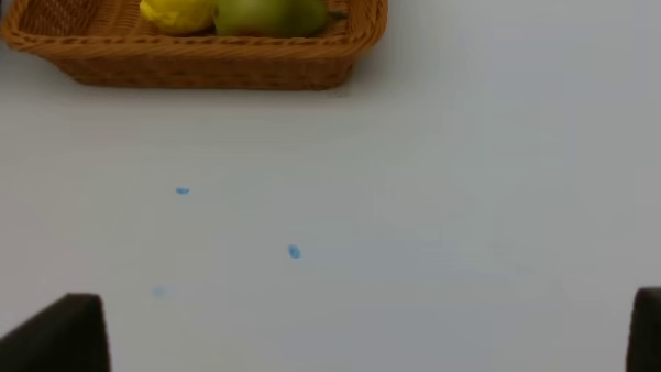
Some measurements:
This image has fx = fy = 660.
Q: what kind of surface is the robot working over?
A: a plain white tabletop-like surface
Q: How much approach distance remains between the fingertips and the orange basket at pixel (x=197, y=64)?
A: 40.6 centimetres
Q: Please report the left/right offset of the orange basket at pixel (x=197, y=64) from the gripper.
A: 12.2 centimetres left
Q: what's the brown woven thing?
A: It's a wicker-style basket.
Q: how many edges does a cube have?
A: A cube has 12 edges.
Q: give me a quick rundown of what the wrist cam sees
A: A woven basket holding a yellow item and a green one sits at the top left, cut off by the frame. The rest is mostly an empty white surface with a few small blue marks. Dark gripper tips show at the lower left and right edges.
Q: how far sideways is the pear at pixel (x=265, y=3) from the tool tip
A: 6.8 centimetres left
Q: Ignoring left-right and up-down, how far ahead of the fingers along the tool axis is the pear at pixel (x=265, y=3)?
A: 41.6 centimetres
